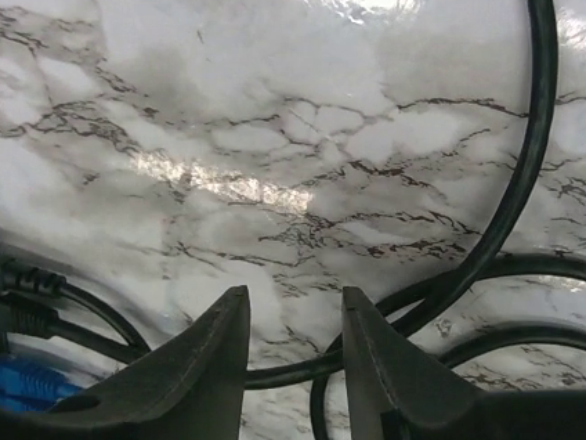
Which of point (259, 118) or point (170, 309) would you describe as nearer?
point (259, 118)

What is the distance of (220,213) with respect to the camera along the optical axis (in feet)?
0.601

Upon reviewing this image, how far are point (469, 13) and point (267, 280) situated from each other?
103 millimetres

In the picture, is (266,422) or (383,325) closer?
(383,325)

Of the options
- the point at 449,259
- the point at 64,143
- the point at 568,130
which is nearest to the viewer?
the point at 568,130

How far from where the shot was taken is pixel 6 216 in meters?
0.212

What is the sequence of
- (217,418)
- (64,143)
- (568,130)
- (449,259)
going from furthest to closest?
(64,143), (449,259), (568,130), (217,418)

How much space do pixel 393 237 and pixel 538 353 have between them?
5.8 centimetres

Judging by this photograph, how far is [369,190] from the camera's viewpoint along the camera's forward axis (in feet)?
0.541

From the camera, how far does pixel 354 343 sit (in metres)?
0.108

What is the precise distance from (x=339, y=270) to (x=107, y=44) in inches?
4.09

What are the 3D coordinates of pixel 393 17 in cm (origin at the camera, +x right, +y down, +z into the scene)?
(2.7, -5.5, 14.7)

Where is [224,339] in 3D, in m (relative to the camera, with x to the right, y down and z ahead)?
(-0.013, 0.024, 0.108)

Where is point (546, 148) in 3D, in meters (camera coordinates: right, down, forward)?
(0.070, -0.020, 0.146)

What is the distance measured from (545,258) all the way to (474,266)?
21mm

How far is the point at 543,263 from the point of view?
0.505 ft

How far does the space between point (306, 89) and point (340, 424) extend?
0.119 m

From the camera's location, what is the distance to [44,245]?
21.1cm

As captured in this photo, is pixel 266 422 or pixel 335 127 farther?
pixel 266 422

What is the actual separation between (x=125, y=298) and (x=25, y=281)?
36 millimetres

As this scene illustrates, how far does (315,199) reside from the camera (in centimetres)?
17.1

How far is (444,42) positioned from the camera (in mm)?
145

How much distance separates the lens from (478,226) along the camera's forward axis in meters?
0.158
